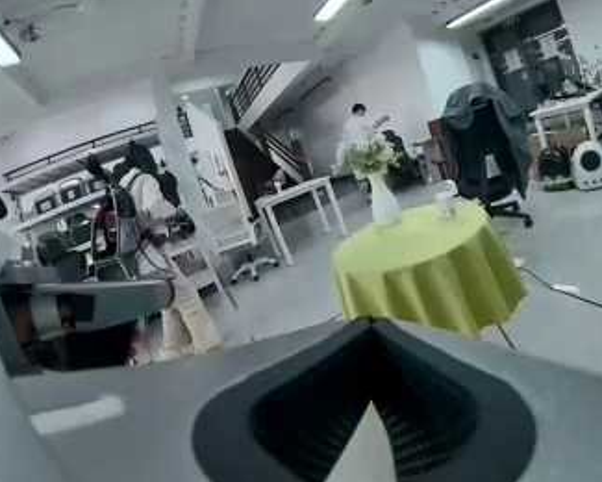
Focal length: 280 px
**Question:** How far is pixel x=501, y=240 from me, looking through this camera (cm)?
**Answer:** Pixel x=501, y=240 sits about 67 cm away.

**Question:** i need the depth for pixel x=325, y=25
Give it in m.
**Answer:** Roughly 3.32 m.

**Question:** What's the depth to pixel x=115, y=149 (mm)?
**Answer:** Depth: 3198 mm.

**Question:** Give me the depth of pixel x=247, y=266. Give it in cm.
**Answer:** Its depth is about 329 cm.

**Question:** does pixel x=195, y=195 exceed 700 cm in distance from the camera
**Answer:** no

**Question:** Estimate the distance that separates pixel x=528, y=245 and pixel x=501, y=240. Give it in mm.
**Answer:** My estimate is 1163 mm.

